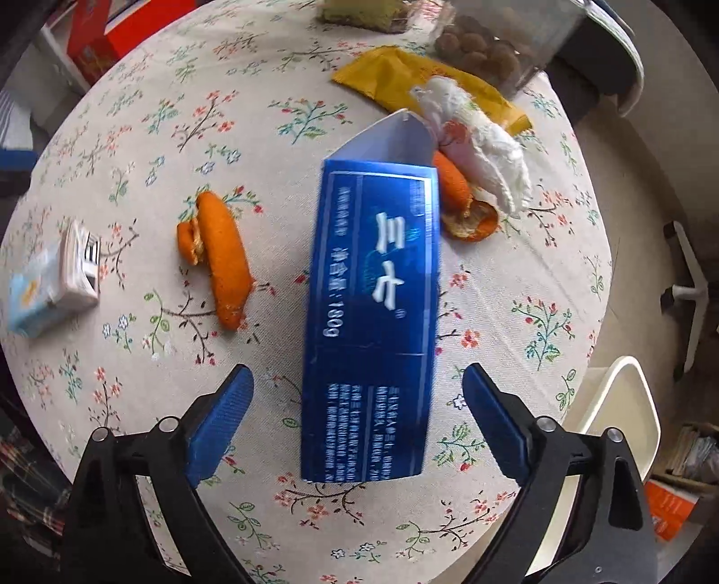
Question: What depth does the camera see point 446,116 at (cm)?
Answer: Its depth is about 13.3 centimetres.

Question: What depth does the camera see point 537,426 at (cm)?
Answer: Its depth is about 6.5 centimetres.

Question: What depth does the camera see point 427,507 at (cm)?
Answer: Its depth is about 12.8 centimetres.

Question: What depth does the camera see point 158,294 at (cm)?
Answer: Its depth is about 13.3 centimetres.

